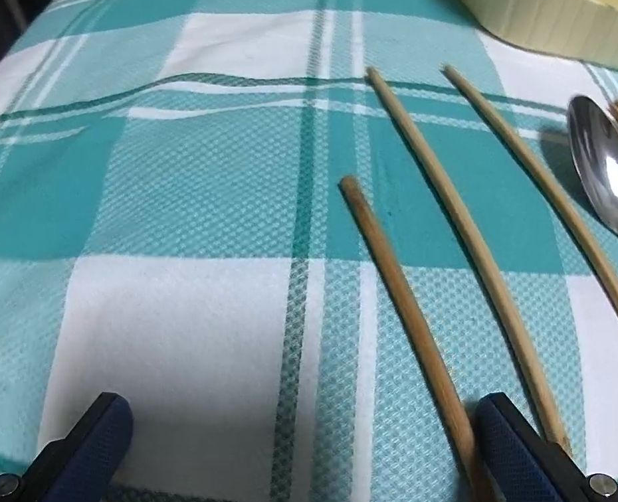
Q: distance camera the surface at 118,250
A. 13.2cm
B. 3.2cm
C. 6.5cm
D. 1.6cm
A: A.
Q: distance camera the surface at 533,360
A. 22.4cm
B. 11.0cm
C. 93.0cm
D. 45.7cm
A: B.
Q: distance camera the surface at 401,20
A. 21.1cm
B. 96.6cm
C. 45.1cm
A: A.
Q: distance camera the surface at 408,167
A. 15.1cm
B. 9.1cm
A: A.
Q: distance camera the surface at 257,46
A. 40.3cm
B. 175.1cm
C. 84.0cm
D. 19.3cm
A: D.
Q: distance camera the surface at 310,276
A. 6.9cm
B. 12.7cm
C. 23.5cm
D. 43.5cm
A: B.
